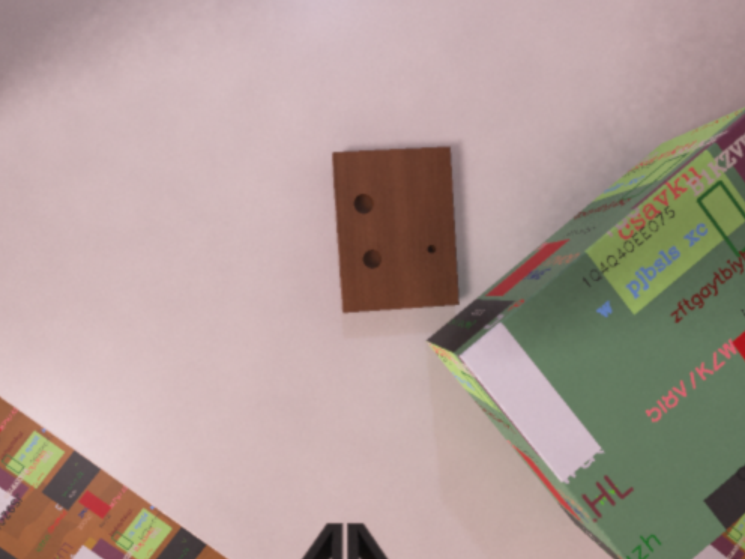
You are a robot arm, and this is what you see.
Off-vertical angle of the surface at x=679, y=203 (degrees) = 90
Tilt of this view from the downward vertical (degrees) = 7
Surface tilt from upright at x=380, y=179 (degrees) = 90
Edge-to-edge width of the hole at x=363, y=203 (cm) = 1.0
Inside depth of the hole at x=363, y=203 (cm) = 0.6
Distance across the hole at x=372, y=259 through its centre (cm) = 1.0
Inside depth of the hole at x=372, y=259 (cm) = 0.6
